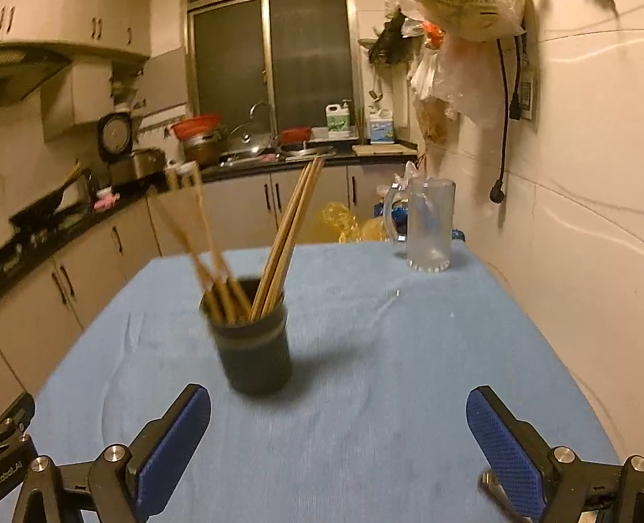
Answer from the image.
If I'm looking through this camera, how far away is the surface at (362, 136)?
=> Roughly 1.80 m.
Between the surface at (365, 141) and the surface at (145, 314), which is at greater depth?
=> The surface at (365, 141).
how far away is the surface at (162, 236) from the camera in this shot
=> Roughly 1.59 m.
Estimate depth: the surface at (264, 237).
=> Roughly 1.60 m.
For this image, determine the depth of the surface at (181, 491).
=> Roughly 0.19 m.
what is distance of the surface at (134, 272) to the camera
=> Roughly 1.37 m.
